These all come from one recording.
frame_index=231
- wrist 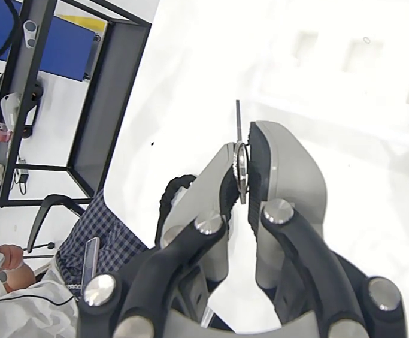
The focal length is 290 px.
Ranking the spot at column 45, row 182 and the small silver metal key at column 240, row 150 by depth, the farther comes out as the spot at column 45, row 182.
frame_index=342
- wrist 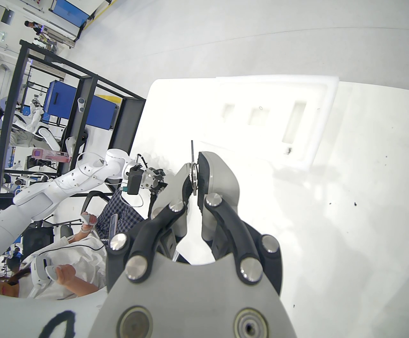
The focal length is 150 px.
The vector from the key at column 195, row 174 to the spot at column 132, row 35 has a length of 3107 millimetres.
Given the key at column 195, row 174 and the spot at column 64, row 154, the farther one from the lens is the spot at column 64, row 154.
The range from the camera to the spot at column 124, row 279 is 55 millimetres.
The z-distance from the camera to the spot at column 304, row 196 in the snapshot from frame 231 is 91 millimetres.
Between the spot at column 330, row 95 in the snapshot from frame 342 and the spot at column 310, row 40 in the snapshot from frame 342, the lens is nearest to the spot at column 330, row 95 in the snapshot from frame 342.
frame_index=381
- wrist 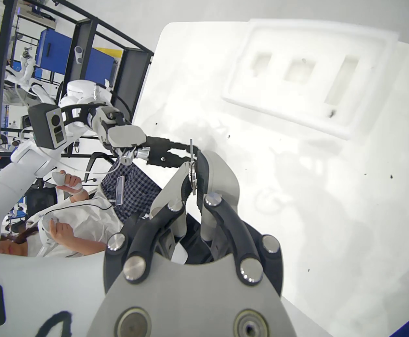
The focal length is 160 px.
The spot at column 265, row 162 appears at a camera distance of 401 millimetres.
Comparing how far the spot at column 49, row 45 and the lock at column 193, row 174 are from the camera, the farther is the spot at column 49, row 45.
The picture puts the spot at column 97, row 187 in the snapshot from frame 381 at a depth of 916 millimetres.
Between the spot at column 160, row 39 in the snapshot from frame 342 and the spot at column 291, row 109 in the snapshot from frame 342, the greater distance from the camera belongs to the spot at column 160, row 39 in the snapshot from frame 342.
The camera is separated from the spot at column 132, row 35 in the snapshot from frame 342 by 2265 millimetres.
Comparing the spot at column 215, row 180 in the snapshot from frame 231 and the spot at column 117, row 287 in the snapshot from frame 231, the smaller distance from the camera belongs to the spot at column 117, row 287 in the snapshot from frame 231.
